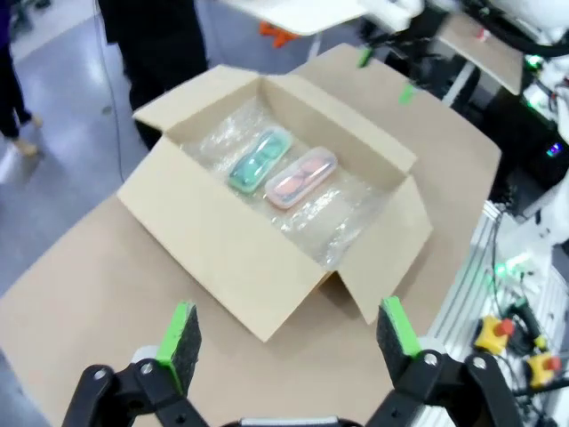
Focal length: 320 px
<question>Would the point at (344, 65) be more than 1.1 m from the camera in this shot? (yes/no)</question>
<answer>No.</answer>
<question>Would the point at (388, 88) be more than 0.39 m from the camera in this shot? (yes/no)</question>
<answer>Yes.</answer>
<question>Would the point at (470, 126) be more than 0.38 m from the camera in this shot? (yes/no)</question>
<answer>Yes.</answer>
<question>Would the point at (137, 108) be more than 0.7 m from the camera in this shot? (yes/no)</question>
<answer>Yes.</answer>
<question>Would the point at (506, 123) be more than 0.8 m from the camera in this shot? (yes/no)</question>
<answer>Yes.</answer>
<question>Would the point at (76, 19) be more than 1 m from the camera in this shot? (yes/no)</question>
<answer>Yes.</answer>
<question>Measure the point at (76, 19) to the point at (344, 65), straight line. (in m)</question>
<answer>3.25</answer>
